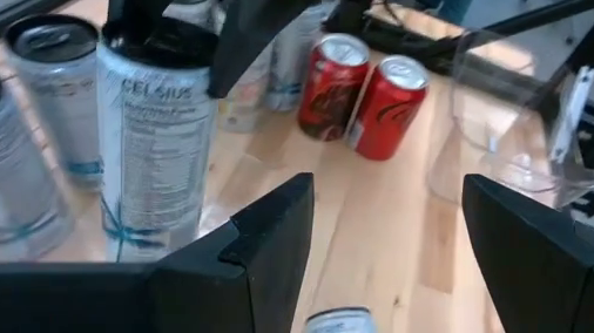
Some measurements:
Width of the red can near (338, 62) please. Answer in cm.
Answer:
5.7
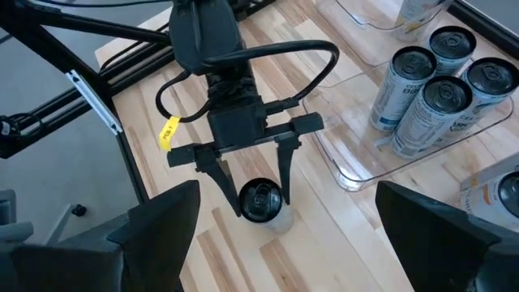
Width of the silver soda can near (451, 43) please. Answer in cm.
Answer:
5.3
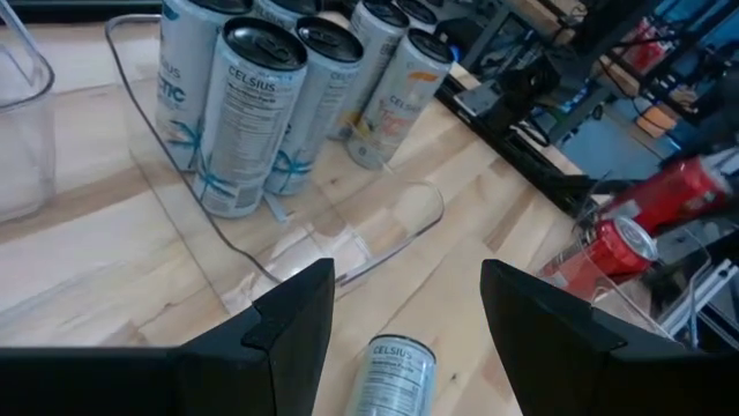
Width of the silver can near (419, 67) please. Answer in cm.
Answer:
5.2
